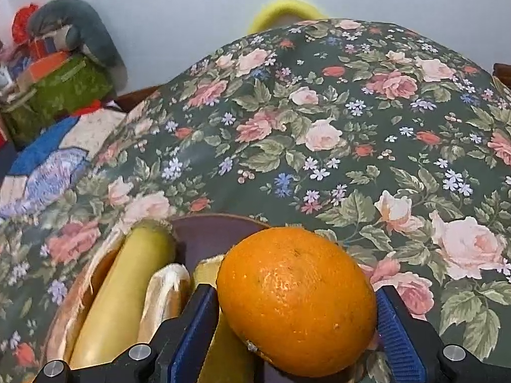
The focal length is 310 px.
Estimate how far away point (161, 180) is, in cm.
28.1
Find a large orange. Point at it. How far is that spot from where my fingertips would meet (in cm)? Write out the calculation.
Where the fingertips would meet: at (294, 302), depth ~ 12.9 cm
Large orange: at (294, 296), depth ~ 9.5 cm
Forward = object depth - fingertip depth = 9.5 - 12.9 = -3.4 cm
Right of the fingertips ~ 0.0 cm
Down from the fingertips ~ -1.2 cm
Distance = sqrt(forward**2 + right**2 + down**2) = sqrt((-3.4)**2 + 0.0**2 + (-1.2)**2) = 3.6 cm
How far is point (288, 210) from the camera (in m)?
0.24
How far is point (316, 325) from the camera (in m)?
0.09
